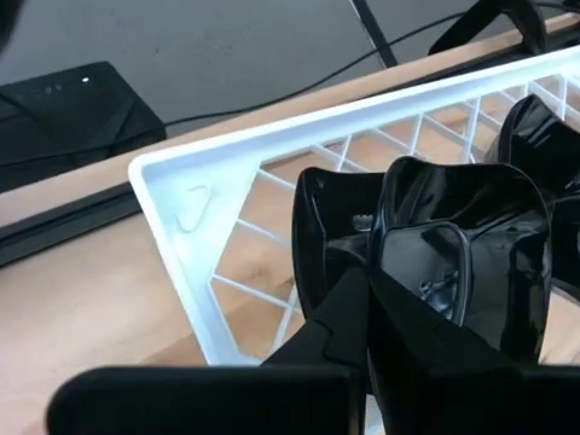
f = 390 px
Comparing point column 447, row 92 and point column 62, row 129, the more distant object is point column 62, row 129.
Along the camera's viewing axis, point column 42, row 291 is 10.7in out.
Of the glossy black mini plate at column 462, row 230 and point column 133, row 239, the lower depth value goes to the glossy black mini plate at column 462, row 230.
